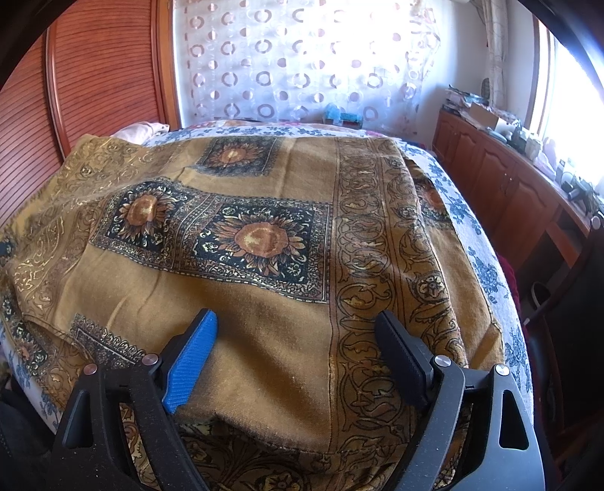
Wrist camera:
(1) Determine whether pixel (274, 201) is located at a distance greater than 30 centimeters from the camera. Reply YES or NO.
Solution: NO
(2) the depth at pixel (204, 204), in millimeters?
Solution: 175 millimeters
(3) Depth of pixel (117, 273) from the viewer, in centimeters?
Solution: 12.1 centimeters
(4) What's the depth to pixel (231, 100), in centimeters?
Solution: 172.4 centimeters
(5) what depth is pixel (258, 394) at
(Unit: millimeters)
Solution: 83 millimeters
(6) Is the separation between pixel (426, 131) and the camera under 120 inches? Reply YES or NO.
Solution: YES
